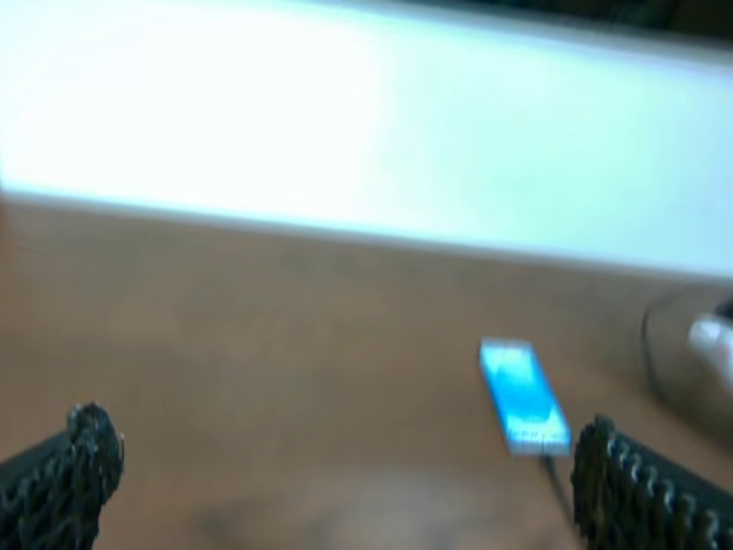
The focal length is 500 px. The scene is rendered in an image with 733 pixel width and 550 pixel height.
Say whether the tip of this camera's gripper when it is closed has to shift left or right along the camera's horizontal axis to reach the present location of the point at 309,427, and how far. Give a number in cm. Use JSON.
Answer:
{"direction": "left", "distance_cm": 5.8}

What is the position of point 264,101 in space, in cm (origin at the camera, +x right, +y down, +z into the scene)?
(-16.4, -27.8, 78.9)

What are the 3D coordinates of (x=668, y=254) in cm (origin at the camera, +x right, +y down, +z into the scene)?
(57.7, -3.9, 97.0)

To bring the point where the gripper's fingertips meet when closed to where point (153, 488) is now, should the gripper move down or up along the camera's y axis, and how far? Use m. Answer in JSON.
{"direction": "down", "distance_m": 0.164}

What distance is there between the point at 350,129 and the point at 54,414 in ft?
1.909

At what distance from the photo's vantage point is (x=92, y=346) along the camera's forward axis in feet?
1.923

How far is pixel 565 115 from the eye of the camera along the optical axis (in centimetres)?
82.0

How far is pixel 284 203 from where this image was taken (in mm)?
883

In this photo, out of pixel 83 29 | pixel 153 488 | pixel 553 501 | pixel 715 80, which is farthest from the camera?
pixel 715 80

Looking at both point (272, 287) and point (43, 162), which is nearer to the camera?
point (272, 287)

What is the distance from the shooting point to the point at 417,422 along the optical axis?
22.26 inches

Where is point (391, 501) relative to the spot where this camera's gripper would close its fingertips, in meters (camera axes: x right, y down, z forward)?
(0.029, 0.185, 0.383)

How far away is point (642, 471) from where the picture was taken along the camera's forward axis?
80 mm

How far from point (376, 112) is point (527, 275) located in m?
0.383

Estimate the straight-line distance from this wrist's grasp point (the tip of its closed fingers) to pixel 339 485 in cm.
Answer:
42.5

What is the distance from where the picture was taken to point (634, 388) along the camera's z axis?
0.669 metres

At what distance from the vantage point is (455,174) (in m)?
0.866

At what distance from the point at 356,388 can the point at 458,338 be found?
0.606 ft

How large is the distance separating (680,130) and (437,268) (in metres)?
0.462

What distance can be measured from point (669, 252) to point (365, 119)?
2.093 ft

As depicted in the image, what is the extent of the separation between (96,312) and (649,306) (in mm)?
862

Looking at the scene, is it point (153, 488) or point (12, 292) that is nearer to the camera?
point (153, 488)

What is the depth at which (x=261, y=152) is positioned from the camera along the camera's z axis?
831 millimetres

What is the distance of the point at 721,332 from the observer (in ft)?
2.360

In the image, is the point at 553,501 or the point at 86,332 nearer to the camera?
the point at 553,501

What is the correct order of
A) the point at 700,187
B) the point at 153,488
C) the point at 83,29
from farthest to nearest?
the point at 700,187, the point at 83,29, the point at 153,488

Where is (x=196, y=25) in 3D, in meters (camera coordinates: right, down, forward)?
(-0.255, -0.373, 0.727)
